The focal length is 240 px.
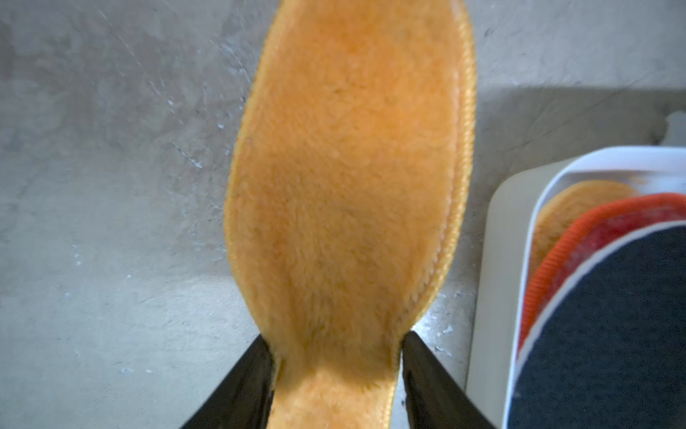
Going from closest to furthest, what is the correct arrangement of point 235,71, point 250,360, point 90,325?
point 250,360 → point 235,71 → point 90,325

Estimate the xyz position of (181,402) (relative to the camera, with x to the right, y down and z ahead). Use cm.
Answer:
(-9.7, 10.9, 14.6)

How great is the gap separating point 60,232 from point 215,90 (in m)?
0.118

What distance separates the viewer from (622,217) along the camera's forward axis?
0.312 ft

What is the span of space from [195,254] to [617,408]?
202 millimetres

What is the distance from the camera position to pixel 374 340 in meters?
0.087

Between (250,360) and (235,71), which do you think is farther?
(235,71)

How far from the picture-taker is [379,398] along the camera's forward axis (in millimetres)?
91

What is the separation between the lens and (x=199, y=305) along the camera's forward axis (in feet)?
0.450

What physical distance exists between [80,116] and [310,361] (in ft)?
0.541

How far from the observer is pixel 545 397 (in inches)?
3.82

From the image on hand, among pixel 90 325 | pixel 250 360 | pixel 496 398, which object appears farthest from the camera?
pixel 90 325

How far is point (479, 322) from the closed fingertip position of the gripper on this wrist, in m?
0.076

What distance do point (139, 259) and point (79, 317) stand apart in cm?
5.3

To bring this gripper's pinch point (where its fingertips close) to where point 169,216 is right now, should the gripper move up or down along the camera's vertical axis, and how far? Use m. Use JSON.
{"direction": "up", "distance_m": 0.047}

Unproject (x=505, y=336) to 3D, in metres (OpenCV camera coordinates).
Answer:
(0.067, 0.048, 0.098)

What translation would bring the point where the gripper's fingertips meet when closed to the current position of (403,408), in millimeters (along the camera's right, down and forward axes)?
(36, 55, 42)

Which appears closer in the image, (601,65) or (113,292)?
(601,65)

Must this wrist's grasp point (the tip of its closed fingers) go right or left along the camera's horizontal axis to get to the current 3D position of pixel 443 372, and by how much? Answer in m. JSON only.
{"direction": "right", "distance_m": 0.031}

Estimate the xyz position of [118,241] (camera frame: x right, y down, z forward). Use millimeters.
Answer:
(-125, 16, 134)

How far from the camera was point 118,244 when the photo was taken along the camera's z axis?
0.135 meters

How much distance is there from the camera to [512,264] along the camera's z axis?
0.311 feet

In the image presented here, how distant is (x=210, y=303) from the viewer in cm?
13.7

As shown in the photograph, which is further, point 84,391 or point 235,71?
point 84,391

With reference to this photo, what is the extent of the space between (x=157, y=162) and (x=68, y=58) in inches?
2.56

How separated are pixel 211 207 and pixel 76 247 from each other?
83mm

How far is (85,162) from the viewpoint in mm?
130
